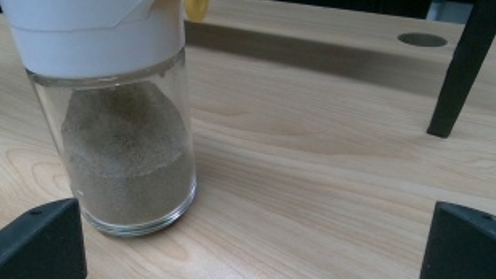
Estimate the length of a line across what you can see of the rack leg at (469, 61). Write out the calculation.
Actual span ~ 1.6 cm
Endpoints: (453, 54), (480, 67)
Span in pixels = sqrt((480 - 453)**2 + (67 - 54)**2) = 30 px
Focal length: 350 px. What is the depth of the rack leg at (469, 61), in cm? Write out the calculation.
Distance = focal length * actual span / span in pixels = 350 * 1.6 / 30 = 18.7 cm
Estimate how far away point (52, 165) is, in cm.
21.2
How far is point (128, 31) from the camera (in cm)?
10.8
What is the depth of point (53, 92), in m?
0.12
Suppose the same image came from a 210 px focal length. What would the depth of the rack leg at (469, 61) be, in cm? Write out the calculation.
Distance = focal length * actual span / span in pixels = 210 * 1.6 / 30 = 11.2 cm
